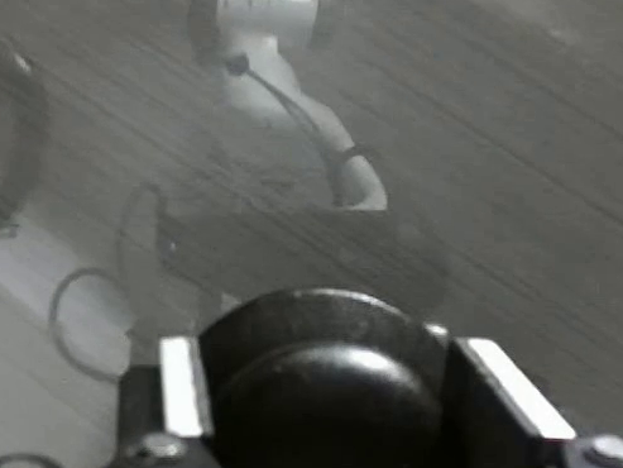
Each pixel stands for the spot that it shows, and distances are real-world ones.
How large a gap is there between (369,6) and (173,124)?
5.5cm

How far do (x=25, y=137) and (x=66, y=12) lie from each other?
32 mm

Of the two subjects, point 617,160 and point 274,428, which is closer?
point 274,428

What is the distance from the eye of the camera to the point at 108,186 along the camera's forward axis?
0.736 ft

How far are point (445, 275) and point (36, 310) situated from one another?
0.10m

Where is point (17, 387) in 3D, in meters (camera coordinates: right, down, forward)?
(-0.073, 0.038, 0.221)

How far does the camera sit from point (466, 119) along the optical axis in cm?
23.4

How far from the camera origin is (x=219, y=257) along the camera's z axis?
0.23 m

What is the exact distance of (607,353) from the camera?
9.14 inches

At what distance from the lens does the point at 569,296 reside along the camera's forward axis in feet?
0.76

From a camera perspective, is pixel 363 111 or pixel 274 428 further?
pixel 363 111

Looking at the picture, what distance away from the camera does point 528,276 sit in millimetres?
233

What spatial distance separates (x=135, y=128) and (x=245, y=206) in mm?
33

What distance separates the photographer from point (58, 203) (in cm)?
22.3

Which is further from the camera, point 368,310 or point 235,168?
point 235,168

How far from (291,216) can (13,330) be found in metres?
0.07

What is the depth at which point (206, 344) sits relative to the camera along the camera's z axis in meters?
0.17

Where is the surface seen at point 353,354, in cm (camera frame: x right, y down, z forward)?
(0.7, 2.0, 15.8)

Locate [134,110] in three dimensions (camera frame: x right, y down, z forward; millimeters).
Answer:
(-44, -30, 227)

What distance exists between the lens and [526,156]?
0.23m

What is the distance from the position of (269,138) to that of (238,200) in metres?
0.02
